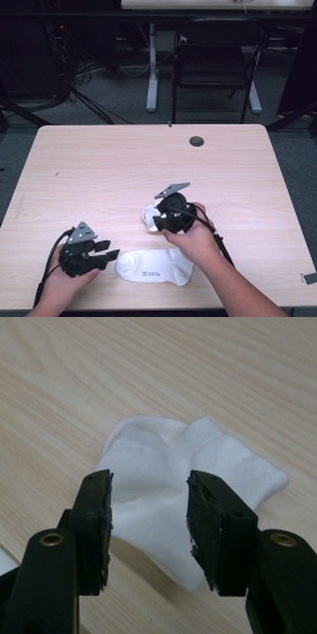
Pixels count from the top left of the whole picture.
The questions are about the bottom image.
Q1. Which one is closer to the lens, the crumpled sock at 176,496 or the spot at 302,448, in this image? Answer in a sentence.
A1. Between the crumpled sock at 176,496 and the spot at 302,448, the one closer to the camera is the crumpled sock at 176,496.

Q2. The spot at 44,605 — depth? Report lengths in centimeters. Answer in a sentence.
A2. Seen from the camera, the spot at 44,605 lies at a depth of 4.9 centimeters.

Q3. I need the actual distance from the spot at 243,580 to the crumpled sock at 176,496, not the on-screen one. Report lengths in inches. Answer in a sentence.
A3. The estimated distance from the crumpled sock at 176,496 to the spot at 243,580 is 3.3 inches.

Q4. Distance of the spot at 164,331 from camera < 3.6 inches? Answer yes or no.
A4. no

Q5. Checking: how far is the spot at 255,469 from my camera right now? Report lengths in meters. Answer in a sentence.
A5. Seen from the camera, the spot at 255,469 lies at a depth of 0.158 meters.

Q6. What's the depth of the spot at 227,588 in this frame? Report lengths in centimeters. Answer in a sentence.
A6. The spot at 227,588 has a depth from the camera of 7.8 centimeters.

